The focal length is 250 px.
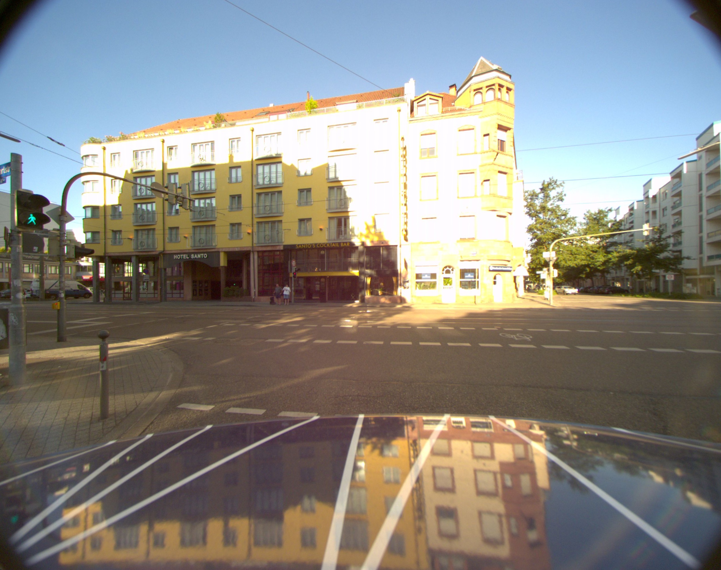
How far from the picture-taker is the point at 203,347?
22.9ft

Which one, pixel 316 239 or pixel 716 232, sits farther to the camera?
pixel 716 232

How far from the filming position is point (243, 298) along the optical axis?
24.2 metres

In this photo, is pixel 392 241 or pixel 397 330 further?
pixel 392 241

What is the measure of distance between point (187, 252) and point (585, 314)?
105 ft

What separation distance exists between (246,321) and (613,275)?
9016 cm

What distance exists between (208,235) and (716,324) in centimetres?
3301

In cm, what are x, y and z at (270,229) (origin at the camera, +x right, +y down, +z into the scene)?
(-855, -541, 2366)

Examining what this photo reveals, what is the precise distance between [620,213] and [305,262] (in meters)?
81.6

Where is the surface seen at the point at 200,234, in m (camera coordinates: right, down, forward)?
(-16.04, -5.31, 25.15)

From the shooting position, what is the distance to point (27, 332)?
32.7ft

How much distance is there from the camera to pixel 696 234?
1341 inches

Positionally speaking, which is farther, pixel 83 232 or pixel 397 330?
pixel 83 232

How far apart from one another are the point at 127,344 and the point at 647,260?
172ft

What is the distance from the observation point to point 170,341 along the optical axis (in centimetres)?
785

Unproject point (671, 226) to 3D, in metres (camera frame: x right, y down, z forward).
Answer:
(46.40, -9.14, 37.94)

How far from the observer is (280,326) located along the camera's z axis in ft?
33.5

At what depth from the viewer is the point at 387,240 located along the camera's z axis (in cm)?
2145

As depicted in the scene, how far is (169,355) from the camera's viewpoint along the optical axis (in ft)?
20.5

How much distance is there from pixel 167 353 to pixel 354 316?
8.75 meters

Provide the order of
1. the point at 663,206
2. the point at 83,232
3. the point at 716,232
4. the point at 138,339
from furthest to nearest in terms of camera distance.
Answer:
the point at 83,232
the point at 663,206
the point at 716,232
the point at 138,339

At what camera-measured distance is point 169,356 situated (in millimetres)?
6151

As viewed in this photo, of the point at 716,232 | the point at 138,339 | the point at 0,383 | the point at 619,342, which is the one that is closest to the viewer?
the point at 0,383
